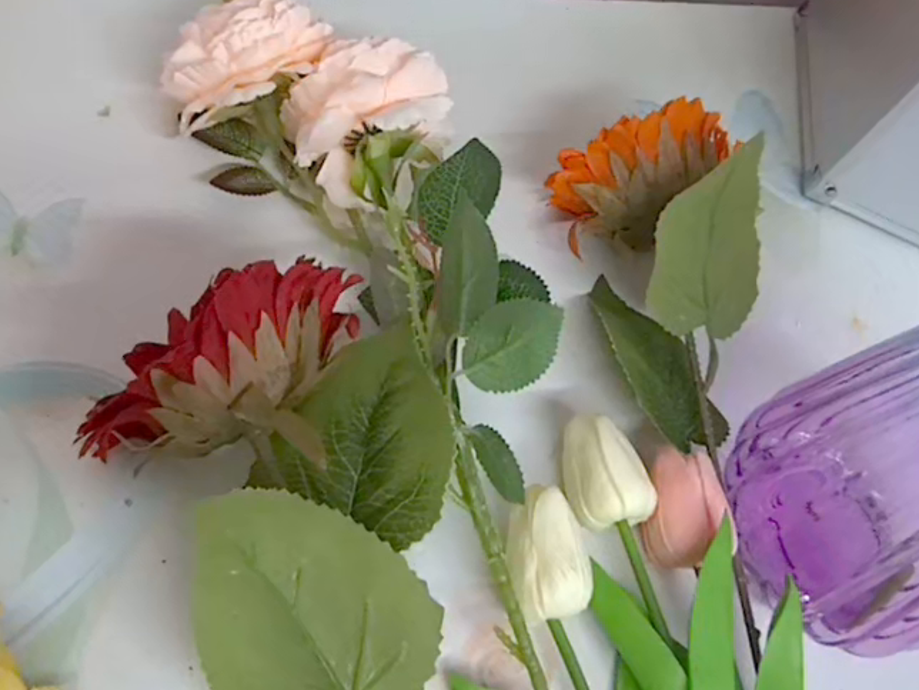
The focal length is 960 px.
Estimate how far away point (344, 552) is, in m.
0.288
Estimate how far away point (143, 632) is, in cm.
30.6
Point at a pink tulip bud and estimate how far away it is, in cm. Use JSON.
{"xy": [687, 479], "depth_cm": 37.2}
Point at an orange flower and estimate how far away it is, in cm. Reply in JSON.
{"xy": [648, 157], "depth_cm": 41.5}
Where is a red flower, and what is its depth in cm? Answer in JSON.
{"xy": [249, 349], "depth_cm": 30.0}
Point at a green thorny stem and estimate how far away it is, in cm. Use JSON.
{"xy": [401, 247], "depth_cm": 37.3}
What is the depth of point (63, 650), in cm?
29.5
